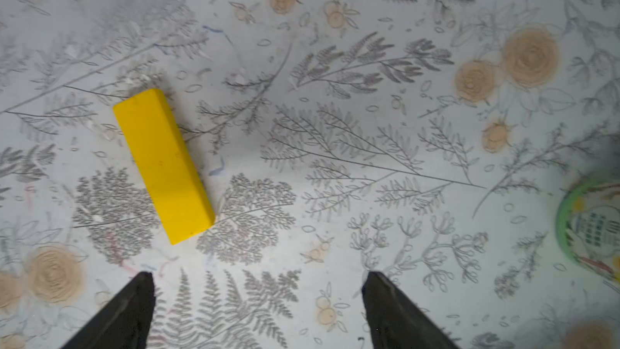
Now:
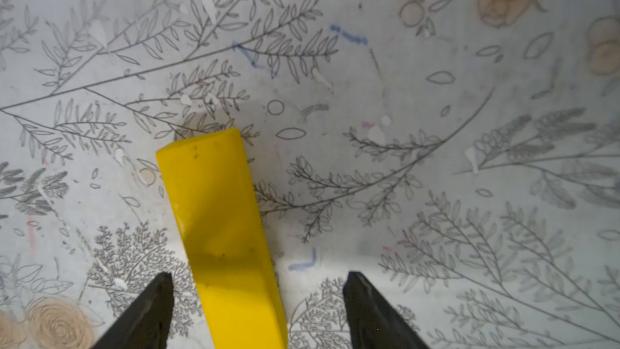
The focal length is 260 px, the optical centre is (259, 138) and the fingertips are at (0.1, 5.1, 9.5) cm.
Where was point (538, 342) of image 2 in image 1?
[362, 184]
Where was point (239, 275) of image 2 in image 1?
[176, 180]
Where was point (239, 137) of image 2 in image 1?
[162, 94]
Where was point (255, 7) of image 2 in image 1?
[161, 23]
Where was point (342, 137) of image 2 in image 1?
[222, 84]
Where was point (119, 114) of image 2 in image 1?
[87, 97]
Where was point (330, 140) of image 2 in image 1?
[216, 87]
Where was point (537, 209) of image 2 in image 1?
[333, 102]
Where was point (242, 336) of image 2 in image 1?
[182, 214]
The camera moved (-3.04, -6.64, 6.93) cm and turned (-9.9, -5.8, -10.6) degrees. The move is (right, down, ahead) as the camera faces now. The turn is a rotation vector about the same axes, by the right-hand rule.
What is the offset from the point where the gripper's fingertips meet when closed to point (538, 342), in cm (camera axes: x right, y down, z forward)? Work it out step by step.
Same point in image 1: (362, 184)
Lens distortion: small
Without the rotation = (362, 184) rotated by (9.9, 5.8, 10.6) degrees = (385, 161)
Disparity in y = 161 - 342 = -181 px
Pixels from centre = 161 - 138 = 23 px
Depth = (focal length * move down - pixels from centre * move ahead) / disparity = (260 * (-6.64) - 23 * 6.93) / (-181) = (-1726.4 - 159.39) / (-181) = -1885.79 / (-181) = 10.4 cm
Right of the camera ≈ 11.2 cm
Down from the camera ≈ 7.6 cm
Offset = (right, down, depth) - fingertips = (11.2, 7.6, 10.4) - (0.1, 5.1, 9.5) = (11.1, 2.5, 0.9) cm
Between the fingers? no
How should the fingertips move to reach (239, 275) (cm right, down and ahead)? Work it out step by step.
Same point in image 1: (176, 180)
Lens distortion: small
Without the rotation = (176, 180) rotated by (9.9, 5.8, 10.6) degrees = (203, 121)
Disparity in y = 121 - 275 = -154 px
Pixels from centre = 121 - 138 = -17 px
Depth = (focal length * move down - pixels from centre * move ahead) / disparity = (260 * (-6.64) - (-17) * 6.93) / (-154) = (-1726.4 - (-117.81)) / (-154) = -1608.59 / (-154) = 10.4 cm
Right of the camera ≈ -0.8 cm
Down from the camera ≈ 5.1 cm
Offset = (right, down, depth) - fingertips = (-0.8, 5.1, 10.4) - (0.1, 5.1, 9.5) = (-0.9, 0.0, 0.9) cm
Between the fingers? maybe
